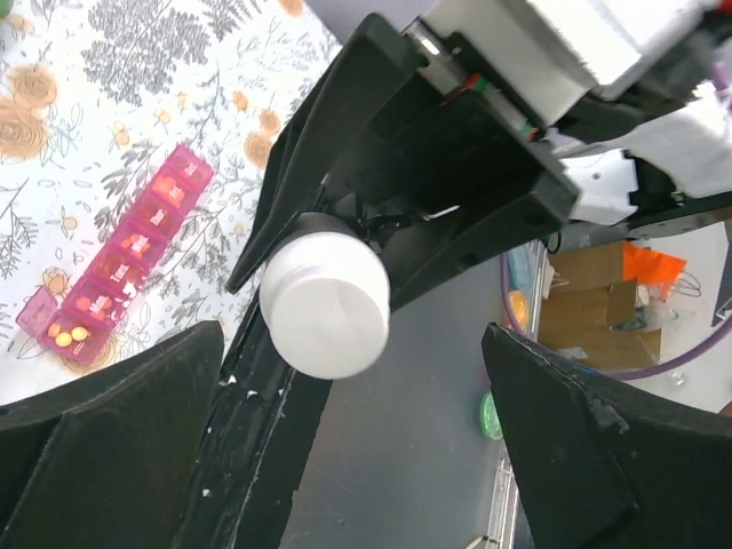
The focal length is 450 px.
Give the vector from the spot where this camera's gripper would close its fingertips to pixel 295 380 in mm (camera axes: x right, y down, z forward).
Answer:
(-63, 88, 321)

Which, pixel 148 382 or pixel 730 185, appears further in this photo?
pixel 730 185

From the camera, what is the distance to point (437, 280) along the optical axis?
0.633 feet

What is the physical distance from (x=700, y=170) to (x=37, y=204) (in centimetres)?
50.8

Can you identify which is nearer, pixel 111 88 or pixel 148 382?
pixel 148 382

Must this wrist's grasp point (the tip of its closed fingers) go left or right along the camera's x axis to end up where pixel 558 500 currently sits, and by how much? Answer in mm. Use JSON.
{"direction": "right", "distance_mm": 44}

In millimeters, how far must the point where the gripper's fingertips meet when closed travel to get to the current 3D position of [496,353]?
46

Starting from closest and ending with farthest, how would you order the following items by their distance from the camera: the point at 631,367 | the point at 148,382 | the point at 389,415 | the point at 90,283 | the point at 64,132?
the point at 148,382
the point at 90,283
the point at 64,132
the point at 389,415
the point at 631,367

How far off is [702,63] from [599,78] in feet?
0.081

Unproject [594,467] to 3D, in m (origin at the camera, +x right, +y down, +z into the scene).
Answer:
(0.043, 0.034, 0.080)

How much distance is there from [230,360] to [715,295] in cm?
232.4

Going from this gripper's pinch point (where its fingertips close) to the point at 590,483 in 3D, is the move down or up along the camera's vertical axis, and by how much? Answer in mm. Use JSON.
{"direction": "down", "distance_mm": 19}

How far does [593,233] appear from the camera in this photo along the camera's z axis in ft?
7.798

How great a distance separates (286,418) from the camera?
0.455 m

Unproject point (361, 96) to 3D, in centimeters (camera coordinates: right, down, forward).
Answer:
(0.2, -6.0, 14.8)

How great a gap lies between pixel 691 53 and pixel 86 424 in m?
0.150

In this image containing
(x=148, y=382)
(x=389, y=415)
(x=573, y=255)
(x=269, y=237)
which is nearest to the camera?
(x=148, y=382)

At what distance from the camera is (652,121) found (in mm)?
275

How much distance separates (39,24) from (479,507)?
773 mm

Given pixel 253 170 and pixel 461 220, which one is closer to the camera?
pixel 461 220

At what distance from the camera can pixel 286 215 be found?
17.8cm

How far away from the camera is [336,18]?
1.991 ft

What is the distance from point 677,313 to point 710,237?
407 mm

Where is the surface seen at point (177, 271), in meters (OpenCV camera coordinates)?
(-0.161, -0.006, 0.401)

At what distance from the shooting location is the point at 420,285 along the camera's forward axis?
0.194 meters

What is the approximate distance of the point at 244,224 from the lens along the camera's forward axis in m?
0.457

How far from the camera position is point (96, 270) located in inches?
13.19
